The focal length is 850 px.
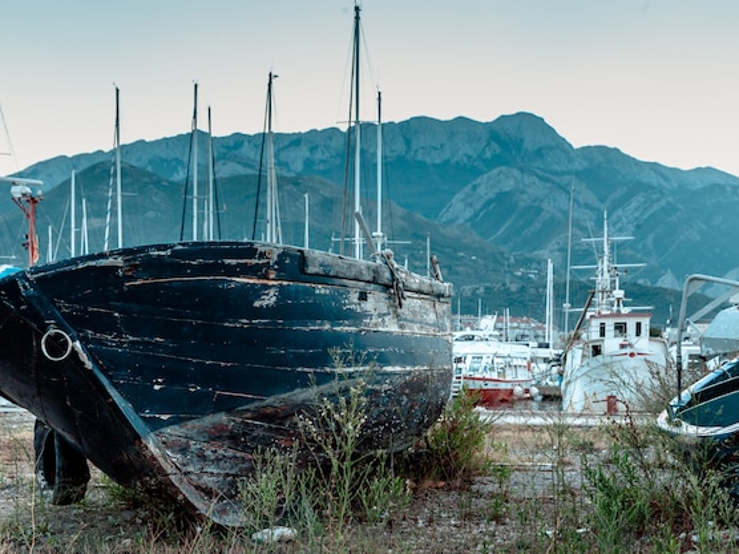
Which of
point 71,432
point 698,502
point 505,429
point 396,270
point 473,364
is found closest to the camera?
point 698,502

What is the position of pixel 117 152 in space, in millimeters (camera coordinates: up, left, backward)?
(4770, 9617, -32154)

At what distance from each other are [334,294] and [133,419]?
59.5 inches

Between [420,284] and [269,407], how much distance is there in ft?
7.41

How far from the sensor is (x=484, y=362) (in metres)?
38.8

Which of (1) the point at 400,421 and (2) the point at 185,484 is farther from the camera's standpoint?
(1) the point at 400,421

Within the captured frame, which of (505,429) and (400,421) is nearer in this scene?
(400,421)

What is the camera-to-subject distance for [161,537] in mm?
5404

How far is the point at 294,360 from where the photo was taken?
532 cm

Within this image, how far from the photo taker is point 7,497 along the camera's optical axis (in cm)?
673

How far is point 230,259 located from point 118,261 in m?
0.65

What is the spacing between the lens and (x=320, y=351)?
546 centimetres

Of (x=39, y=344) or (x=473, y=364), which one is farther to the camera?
(x=473, y=364)

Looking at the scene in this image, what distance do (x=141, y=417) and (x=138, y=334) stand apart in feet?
1.59

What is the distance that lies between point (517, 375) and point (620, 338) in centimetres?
1176

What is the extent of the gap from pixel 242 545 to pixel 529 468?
13.5 feet

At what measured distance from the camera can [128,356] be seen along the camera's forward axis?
16.1ft

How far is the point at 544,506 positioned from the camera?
6.34 m

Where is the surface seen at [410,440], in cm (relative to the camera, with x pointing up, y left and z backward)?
(-131, -32, -680)

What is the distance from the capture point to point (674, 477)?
5.49 metres

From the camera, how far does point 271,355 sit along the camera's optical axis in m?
5.22

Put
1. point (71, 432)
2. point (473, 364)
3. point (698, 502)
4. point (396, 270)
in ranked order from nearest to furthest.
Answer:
point (698, 502), point (71, 432), point (396, 270), point (473, 364)

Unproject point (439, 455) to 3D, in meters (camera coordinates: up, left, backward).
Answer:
(-1.58, -0.62, -7.53)
